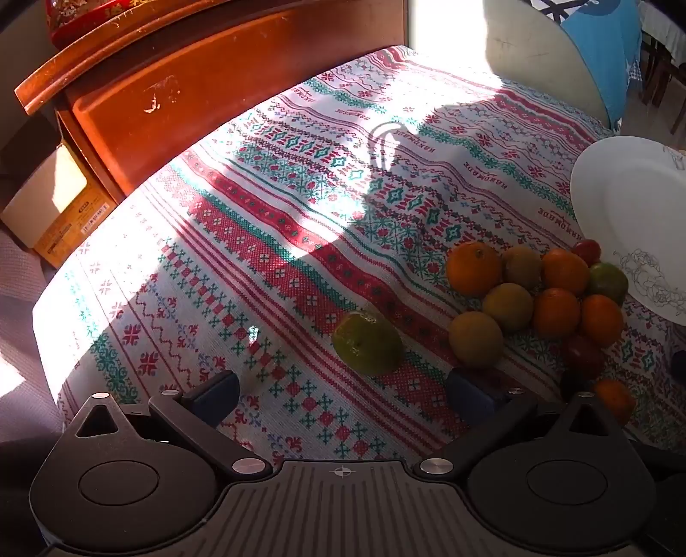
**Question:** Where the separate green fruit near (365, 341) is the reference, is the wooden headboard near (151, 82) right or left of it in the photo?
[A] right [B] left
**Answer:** [B]

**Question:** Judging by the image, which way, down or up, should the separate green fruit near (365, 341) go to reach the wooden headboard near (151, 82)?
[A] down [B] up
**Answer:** [B]

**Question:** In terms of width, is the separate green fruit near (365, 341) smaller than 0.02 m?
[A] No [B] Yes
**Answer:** [A]

